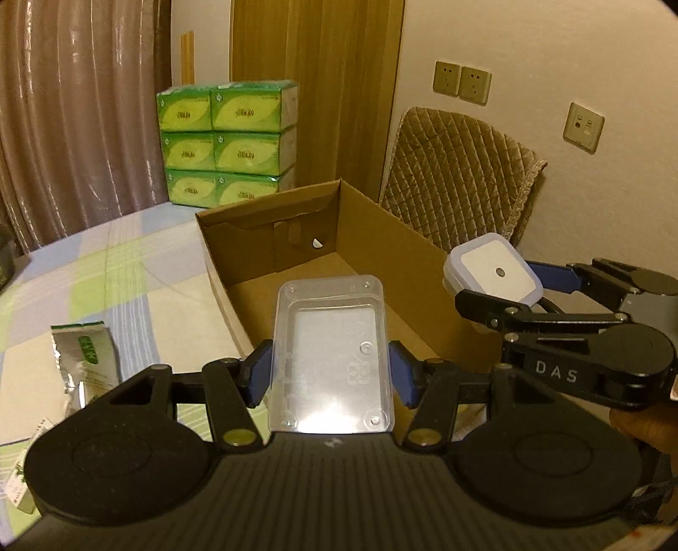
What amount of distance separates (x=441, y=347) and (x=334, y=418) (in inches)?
11.06

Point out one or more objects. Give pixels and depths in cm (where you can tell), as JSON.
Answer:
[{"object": "open cardboard box", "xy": [372, 237], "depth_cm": 42.0}, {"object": "night light", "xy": [493, 272], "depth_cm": 19.8}, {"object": "foil packet", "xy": [87, 352], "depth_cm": 27.6}, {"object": "clear plastic box", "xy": [333, 352]}, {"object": "checked tablecloth", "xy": [127, 262], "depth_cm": 46.6}]

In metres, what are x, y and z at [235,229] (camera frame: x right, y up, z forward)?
(-0.127, 0.054, 0.391)

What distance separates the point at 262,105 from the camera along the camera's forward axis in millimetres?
467

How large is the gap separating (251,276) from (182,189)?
0.986 ft

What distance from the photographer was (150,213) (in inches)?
23.22

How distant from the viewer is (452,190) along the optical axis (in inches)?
29.27

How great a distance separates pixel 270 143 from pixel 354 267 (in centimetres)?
25.6

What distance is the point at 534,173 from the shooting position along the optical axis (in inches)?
21.70

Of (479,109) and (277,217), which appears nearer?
(277,217)

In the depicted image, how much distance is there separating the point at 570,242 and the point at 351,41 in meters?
0.732

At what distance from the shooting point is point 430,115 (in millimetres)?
732

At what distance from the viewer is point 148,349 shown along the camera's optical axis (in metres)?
0.346

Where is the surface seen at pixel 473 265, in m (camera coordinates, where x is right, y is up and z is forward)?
(0.093, 0.004, 0.200)

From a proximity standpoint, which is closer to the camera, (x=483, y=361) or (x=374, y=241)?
(x=483, y=361)

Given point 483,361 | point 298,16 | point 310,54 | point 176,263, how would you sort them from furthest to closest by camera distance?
point 310,54 > point 298,16 > point 176,263 > point 483,361

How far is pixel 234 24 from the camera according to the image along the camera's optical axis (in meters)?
0.486

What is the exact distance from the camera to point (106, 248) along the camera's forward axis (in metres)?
0.490
